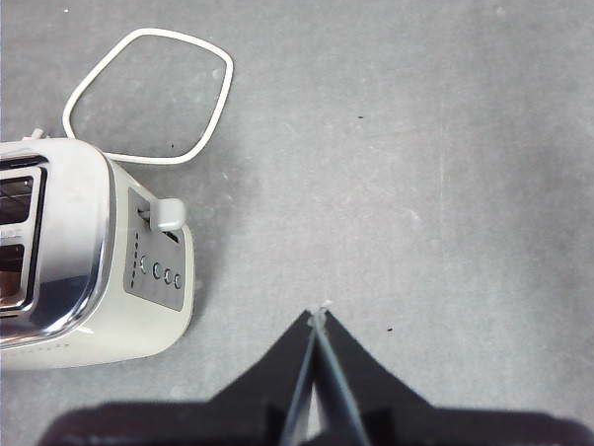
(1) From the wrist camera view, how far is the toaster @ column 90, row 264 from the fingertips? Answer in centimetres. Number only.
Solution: 22.8
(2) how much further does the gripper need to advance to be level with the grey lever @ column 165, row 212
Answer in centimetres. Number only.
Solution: 22.1
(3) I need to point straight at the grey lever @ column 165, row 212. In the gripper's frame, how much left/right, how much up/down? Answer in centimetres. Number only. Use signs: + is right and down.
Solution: -12.5, 4.0
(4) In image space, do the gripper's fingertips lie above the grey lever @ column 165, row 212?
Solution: no
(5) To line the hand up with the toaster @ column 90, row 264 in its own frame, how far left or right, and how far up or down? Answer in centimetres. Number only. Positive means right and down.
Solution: -15.6, 5.6
